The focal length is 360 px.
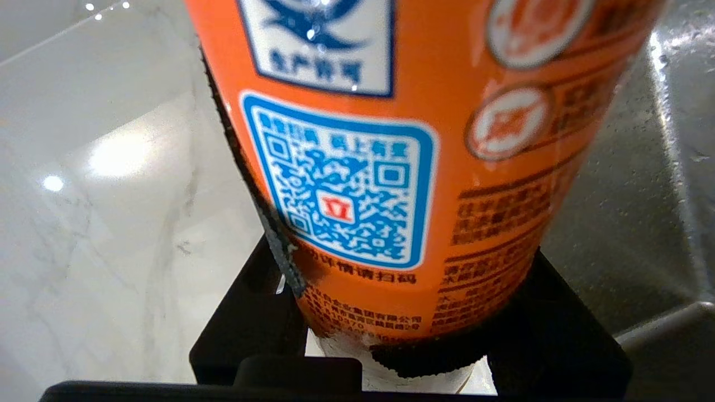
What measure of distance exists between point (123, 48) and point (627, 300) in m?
0.596

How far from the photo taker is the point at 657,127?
1.238 ft

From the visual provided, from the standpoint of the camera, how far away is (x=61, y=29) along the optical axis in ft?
1.019

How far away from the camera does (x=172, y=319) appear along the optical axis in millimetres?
372

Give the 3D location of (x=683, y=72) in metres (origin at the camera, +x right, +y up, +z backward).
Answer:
(0.309, 0.126, -0.342)

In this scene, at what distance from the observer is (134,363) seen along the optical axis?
1.231 ft

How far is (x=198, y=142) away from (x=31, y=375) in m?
0.293

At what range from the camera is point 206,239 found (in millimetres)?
364

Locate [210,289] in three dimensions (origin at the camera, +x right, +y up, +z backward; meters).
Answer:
(-0.153, -0.086, -0.373)

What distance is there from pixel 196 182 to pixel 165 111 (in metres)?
0.070

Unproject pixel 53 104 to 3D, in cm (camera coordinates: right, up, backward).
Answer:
(-27.1, 9.1, -32.1)

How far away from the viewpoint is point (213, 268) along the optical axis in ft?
1.216

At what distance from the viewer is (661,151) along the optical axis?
386 millimetres

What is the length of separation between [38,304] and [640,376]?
62.4cm

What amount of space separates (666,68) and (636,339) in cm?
30.1

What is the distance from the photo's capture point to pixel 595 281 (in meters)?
0.423

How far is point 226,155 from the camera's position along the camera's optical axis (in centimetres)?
35.4

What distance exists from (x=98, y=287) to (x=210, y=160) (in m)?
0.170
